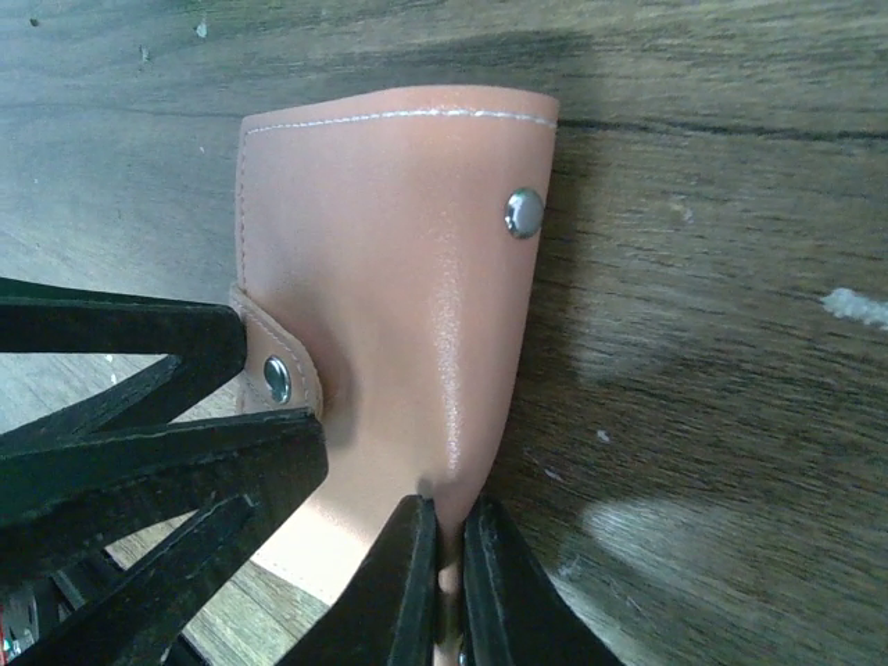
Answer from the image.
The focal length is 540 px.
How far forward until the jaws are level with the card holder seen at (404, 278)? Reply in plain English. In the gripper's forward direction, the gap from the tips to the card holder seen at (404, 278) measures 0.7 centimetres.
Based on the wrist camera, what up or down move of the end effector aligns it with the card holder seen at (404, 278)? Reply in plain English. In the end effector frame, the vertical misalignment between the approach axis and the card holder seen at (404, 278) is 4.4 centimetres up.
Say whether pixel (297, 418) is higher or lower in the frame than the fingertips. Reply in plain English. Pixel (297, 418) is higher in the frame.
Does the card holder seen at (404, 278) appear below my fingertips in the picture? No.
